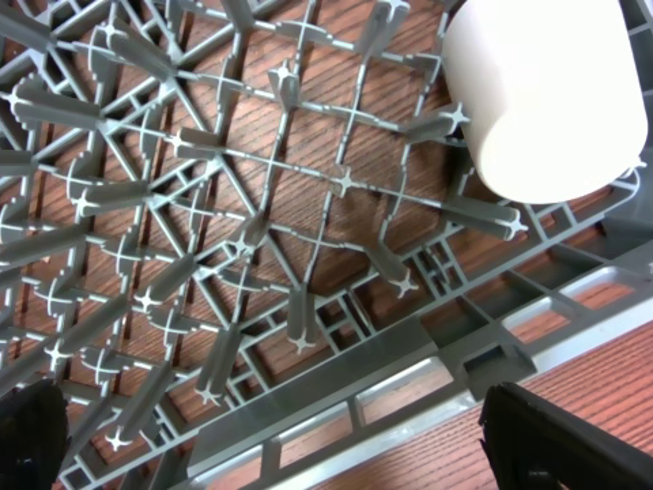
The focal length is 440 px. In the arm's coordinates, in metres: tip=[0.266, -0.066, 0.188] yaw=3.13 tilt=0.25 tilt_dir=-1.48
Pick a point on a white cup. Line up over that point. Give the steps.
White cup: pixel (538, 53)
Where the gripper would land: (284, 243)
Error right in the picture ~ 0.096 m
Error up in the picture ~ 0.092 m
Picture right, in the arm's axes = (cos(yaw), sin(yaw)) = (cos(3.13), sin(3.13)) = (-1.000, 0.012)
Picture up, in the arm's axes = (-sin(yaw), cos(yaw)) = (-0.012, -1.000)
Move = error right * picture right + error up * picture up = 0.096 * (-1.000, 0.012) + 0.092 * (-0.012, -1.000) = (-0.097, -0.091) m
Target = tip + move = (0.266, -0.066) + (-0.097, -0.091) = (0.169, -0.157) m
Length of the move = sqrt((-0.097)**2 + (-0.091)**2) = 0.133 m
Lined up already (within 0.02 m)? 0.133 >= 0.02, so no
